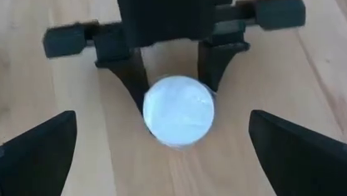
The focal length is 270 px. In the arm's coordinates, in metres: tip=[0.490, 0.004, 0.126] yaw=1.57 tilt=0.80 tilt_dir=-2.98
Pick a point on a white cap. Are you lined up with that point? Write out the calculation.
White cap: at (179, 109)
Going straight down, the gripper lands at: (178, 163)
Gap right in the picture ≈ 0.004 m
Gap up in the picture ≈ 0.025 m
Picture right, in the arm's axes = (cos(yaw), sin(yaw)) = (cos(1.57), sin(1.57)) = (0.001, 1.000)
Picture up, in the arm's axes = (-sin(yaw), cos(yaw)) = (-1.000, 0.001)
Move = gap right · picture right + gap up · picture up = 0.004 · (0.001, 1.000) + 0.025 · (-1.000, 0.001) = (-0.025, 0.004) m
New position = tip + move = (0.490, 0.004) + (-0.025, 0.004) = (0.465, 0.008) m
Length of the move = √((-0.025)² + 0.004²) = 0.025 m
Lined up (within 0.02 m)? 0.025 ≥ 0.02, so no
